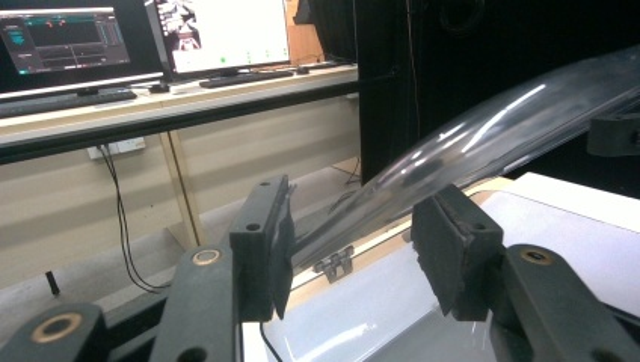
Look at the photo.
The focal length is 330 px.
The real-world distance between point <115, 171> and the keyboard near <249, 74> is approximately 2.6ft.
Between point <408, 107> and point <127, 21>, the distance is 3.9ft.
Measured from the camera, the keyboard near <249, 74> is 5.3ft away.
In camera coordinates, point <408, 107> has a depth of 4.5ft.
